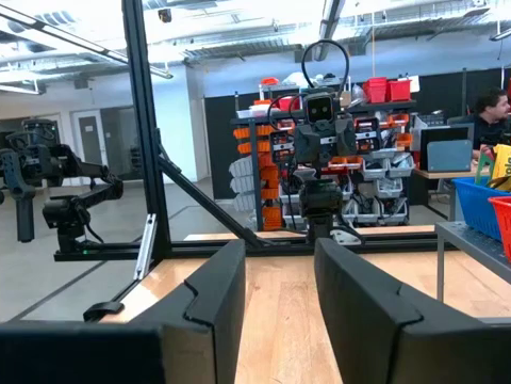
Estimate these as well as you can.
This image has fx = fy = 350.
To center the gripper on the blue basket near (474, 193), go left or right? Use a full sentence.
To grasp the blue basket near (474, 193), the jaws have to slide right.
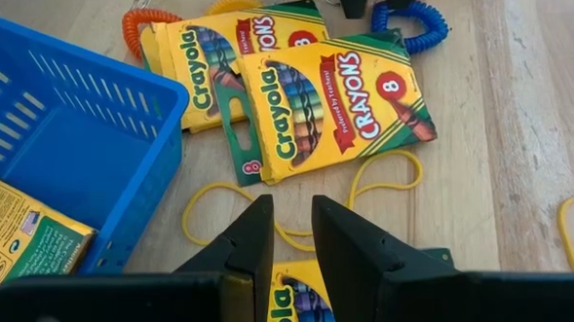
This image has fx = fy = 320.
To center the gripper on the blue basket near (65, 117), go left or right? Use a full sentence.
To grasp the blue basket near (65, 117), the jaws have to slide left.
